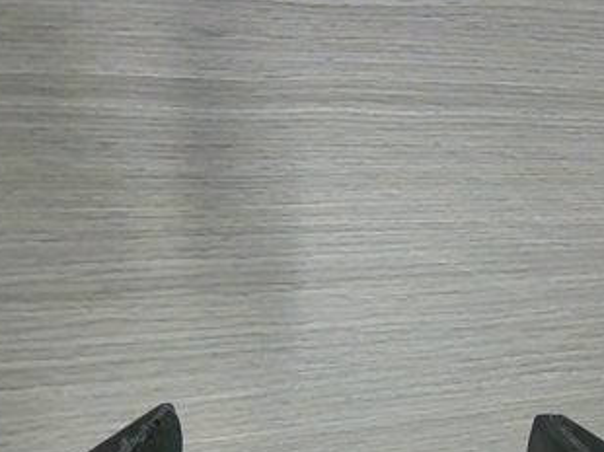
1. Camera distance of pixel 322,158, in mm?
277mm.
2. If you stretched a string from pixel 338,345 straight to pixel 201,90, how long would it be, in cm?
10cm.
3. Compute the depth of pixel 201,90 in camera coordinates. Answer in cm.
26cm.
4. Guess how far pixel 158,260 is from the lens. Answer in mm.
267mm.
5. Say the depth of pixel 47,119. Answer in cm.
25cm.
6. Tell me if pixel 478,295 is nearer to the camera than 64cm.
Yes.
